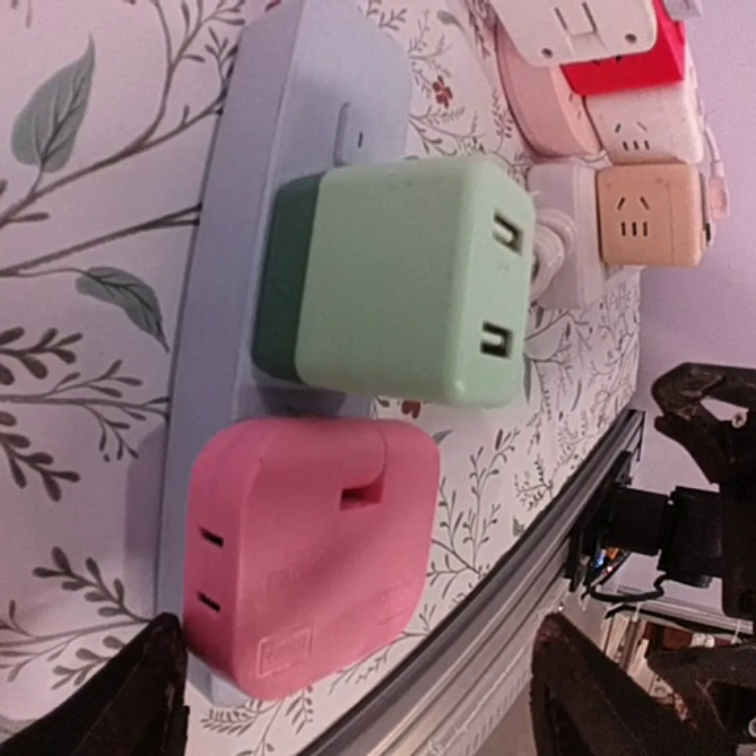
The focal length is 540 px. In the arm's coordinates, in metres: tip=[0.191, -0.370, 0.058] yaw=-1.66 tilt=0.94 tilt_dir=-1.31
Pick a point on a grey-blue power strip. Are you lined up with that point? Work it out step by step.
Grey-blue power strip: at (320, 90)
Spot straight below the gripper: (317, 628)
Gap right in the image ≈ 0.021 m
Gap up in the image ≈ 0.111 m
Image right, in the arm's axes = (cos(yaw), sin(yaw)) = (cos(-1.66), sin(-1.66)) = (-0.089, -0.996)
Image up, in the arm's axes = (-sin(yaw), cos(yaw)) = (0.996, -0.089)
Move = gap right × image right + gap up × image up = 0.021 × (-0.089, -0.996) + 0.111 × (0.996, -0.089) = (0.109, -0.031) m
Goal = tip + move = (0.191, -0.370) + (0.109, -0.031) = (0.300, -0.401) m
Distance to move = √(0.109² + (-0.031)²) = 0.113 m
Lined up (within 0.02 m)? 0.113 ≥ 0.02, so no
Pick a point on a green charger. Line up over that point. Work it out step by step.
Green charger: at (397, 268)
Spot straight below the gripper: (317, 628)
Gap right in the image ≈ 0.005 m
Gap up in the image ≈ 0.070 m
Image right, in the arm's axes = (cos(yaw), sin(yaw)) = (cos(-1.66), sin(-1.66)) = (-0.089, -0.996)
Image up, in the arm's axes = (-sin(yaw), cos(yaw)) = (0.996, -0.089)
Move = gap right × image right + gap up × image up = 0.005 × (-0.089, -0.996) + 0.070 × (0.996, -0.089) = (0.069, -0.011) m
Goal = tip + move = (0.191, -0.370) + (0.069, -0.011) = (0.260, -0.381) m
Distance to move = √(0.069² + (-0.011)²) = 0.070 m
Lined up before the move (within 0.02 m)? 0.070 ≥ 0.02, so no
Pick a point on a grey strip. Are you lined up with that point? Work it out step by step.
Grey strip: at (407, 717)
Spot straight below the gripper: (317, 628)
Gap right in the image ≈ 0.108 m
Gap up in the image ≈ -0.142 m
Image right, in the arm's axes = (cos(yaw), sin(yaw)) = (cos(-1.66), sin(-1.66)) = (-0.089, -0.996)
Image up, in the arm's axes = (-sin(yaw), cos(yaw)) = (0.996, -0.089)
Move = gap right × image right + gap up × image up = 0.108 × (-0.089, -0.996) + (-0.142) × (0.996, -0.089) = (-0.151, -0.095) m
Goal = tip + move = (0.191, -0.370) + (-0.151, -0.095) = (0.040, -0.465) m
Distance to move = √((-0.151)² + (-0.095)²) = 0.178 m
Lined up (within 0.02 m)? 0.178 ≥ 0.02, so no
